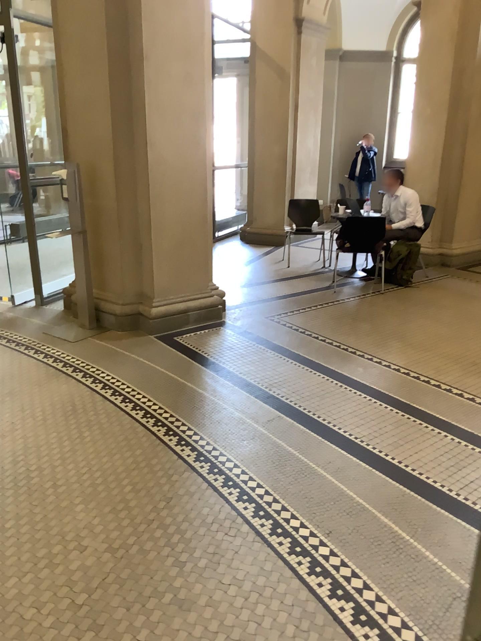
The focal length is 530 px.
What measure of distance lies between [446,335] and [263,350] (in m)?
1.59

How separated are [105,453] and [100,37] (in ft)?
10.0

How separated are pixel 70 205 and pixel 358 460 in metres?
2.93

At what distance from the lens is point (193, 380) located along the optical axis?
11.7 feet

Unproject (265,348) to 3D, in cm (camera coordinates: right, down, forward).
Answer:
(19, 23, 414)

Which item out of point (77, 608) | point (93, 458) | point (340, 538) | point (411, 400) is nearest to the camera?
point (77, 608)

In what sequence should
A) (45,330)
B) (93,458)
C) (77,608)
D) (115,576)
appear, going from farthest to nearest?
(45,330) → (93,458) → (115,576) → (77,608)

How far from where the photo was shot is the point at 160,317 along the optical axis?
4520 millimetres

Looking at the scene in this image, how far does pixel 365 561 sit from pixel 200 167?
10.6 feet

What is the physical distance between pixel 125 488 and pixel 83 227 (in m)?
2.55

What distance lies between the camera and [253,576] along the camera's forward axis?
196 centimetres

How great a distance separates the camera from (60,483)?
2465 millimetres

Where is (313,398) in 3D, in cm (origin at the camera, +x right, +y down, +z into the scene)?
(45, 50, 335)

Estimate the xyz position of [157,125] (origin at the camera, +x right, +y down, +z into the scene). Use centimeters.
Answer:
(-64, -149, 410)

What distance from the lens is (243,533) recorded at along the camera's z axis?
85.5 inches

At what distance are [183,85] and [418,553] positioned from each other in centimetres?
351

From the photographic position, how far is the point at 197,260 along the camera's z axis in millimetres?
4590

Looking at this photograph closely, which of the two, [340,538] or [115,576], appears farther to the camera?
[340,538]

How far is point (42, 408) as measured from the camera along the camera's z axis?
3160 mm

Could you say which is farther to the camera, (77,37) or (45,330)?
(45,330)

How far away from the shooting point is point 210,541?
2127 millimetres

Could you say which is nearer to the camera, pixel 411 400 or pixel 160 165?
pixel 411 400

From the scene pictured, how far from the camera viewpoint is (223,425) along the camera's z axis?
300cm
